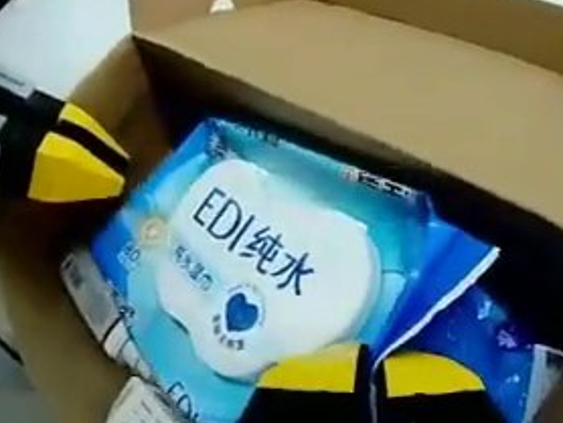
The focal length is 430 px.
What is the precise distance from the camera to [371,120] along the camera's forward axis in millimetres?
144

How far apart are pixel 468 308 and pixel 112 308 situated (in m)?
0.182

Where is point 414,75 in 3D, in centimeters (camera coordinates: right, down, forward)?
(6.0, -6.2, 18.2)

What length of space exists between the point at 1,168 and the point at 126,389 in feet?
0.357

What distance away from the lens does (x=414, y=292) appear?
11.9 cm

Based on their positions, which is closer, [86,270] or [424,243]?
[424,243]

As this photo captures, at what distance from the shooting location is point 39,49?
621mm

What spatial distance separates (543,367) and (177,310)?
0.139 metres

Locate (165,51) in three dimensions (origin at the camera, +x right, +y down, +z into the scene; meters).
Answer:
(-0.070, -0.089, 0.228)

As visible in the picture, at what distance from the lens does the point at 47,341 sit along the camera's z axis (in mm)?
180

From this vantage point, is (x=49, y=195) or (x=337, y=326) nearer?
(x=337, y=326)

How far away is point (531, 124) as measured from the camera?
5.70 inches

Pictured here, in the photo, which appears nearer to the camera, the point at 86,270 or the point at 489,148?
the point at 489,148

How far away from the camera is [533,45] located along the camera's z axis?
0.201 m

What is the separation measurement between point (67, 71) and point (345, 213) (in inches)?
19.70

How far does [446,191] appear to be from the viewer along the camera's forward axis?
0.124 meters

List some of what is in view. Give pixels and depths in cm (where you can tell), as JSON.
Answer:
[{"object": "blue wet-wipe pack", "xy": [254, 256], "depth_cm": 15.8}, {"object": "cardboard shoe box", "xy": [450, 98]}]

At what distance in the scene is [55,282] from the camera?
0.243 m
